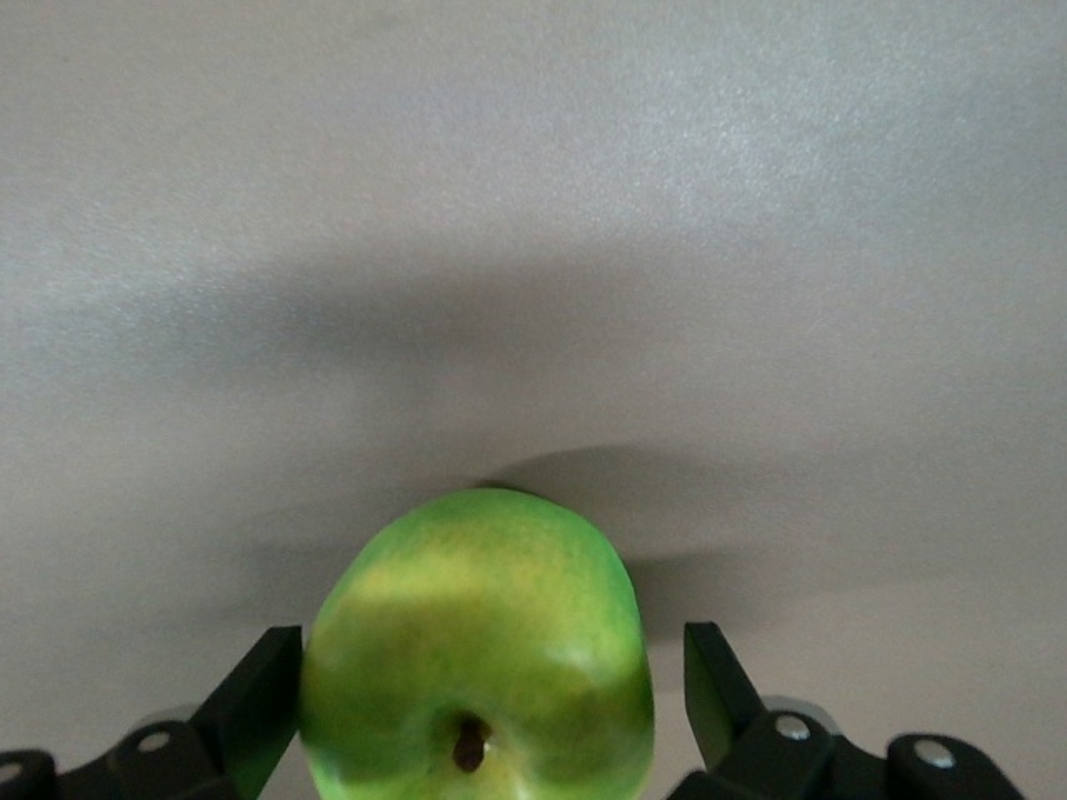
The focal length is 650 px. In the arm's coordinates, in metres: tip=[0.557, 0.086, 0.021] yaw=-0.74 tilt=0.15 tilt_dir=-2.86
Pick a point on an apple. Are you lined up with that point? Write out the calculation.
Apple: pixel (475, 659)
Going straight down, the gripper lands at: (494, 637)
Gap right in the picture: about 0.003 m
Gap up in the picture: about 0.023 m (measured in the arm's xy plane; from this camera angle, the point appears below the landing spot)
Picture right, in the arm's axes = (cos(yaw), sin(yaw)) = (cos(-0.74), sin(-0.74)) = (0.738, -0.674)
Picture up, in the arm's axes = (-sin(yaw), cos(yaw)) = (0.674, 0.738)
Move = gap right * picture right + gap up * picture up = 0.003 * (0.738, -0.674) + 0.023 * (0.674, 0.738) = (0.018, 0.015) m
New position = tip + move = (0.557, 0.086) + (0.018, 0.015) = (0.575, 0.101) m
Length of the move = sqrt(0.018^2 + 0.015^2) = 0.023 m
Lined up (within 0.02 m)? 0.023 >= 0.02, so no
